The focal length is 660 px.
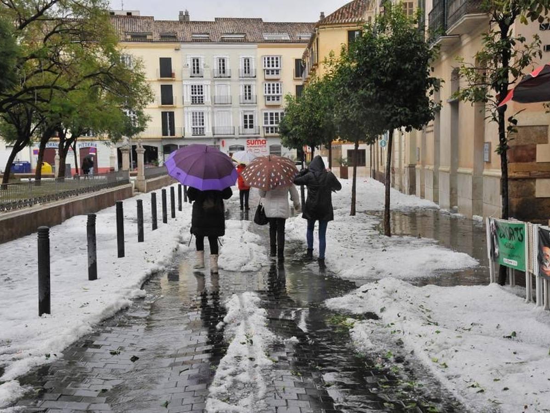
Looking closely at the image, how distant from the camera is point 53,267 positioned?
35.2 ft

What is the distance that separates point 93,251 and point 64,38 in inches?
621

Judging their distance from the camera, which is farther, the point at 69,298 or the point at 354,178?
the point at 354,178

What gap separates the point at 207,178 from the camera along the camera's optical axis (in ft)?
30.6

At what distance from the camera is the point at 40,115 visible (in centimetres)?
2827

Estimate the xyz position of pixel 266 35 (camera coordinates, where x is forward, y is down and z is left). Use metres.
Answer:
(74.19, -19.27, 0.90)

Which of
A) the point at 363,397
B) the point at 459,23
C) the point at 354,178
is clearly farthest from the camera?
the point at 354,178

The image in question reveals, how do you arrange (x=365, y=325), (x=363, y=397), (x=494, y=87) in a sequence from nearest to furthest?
(x=363, y=397) → (x=365, y=325) → (x=494, y=87)

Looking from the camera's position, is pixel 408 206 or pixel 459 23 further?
pixel 408 206

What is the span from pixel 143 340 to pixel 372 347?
87.5 inches

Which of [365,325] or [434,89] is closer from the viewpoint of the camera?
[365,325]

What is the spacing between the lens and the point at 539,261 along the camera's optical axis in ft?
22.1

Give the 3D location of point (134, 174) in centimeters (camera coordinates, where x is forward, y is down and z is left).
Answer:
(4491, -218, 962)

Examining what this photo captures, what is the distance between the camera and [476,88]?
27.0 feet

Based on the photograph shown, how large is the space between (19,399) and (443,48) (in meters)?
18.7

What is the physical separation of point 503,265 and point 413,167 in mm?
21794

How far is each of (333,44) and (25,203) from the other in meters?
40.2

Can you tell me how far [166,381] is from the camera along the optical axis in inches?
203

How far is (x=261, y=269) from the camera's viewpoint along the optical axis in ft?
34.3

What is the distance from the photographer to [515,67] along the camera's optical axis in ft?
26.9

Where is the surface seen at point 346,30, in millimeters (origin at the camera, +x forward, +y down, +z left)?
(52857, -14143, -5736)

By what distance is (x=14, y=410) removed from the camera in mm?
4545

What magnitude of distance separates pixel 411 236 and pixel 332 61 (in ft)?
33.0
